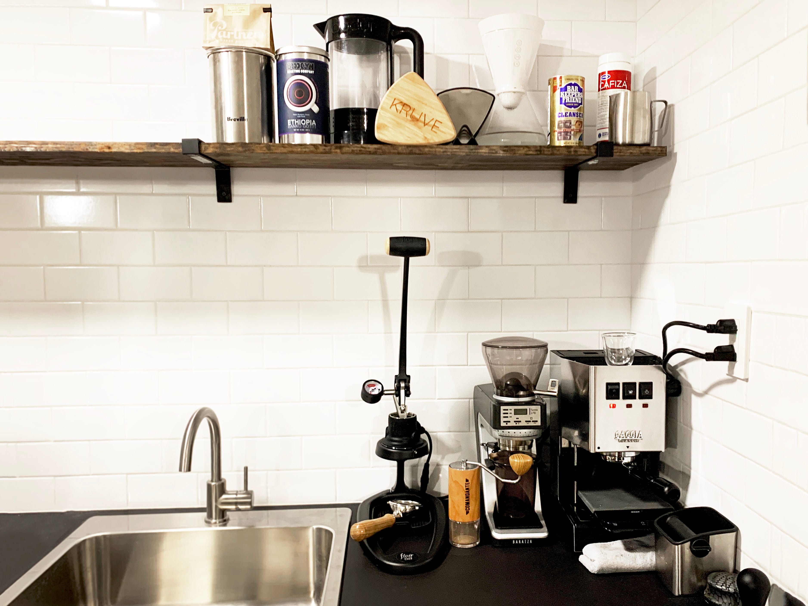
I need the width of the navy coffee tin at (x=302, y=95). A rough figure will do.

About 0.1m, judging by the image.

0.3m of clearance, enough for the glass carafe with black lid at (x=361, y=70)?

yes

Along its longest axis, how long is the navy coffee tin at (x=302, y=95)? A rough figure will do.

Probably 0.2m.

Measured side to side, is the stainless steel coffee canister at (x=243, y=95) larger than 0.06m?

yes

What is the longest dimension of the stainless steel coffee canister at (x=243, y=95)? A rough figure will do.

Around 0.2m, longest side.

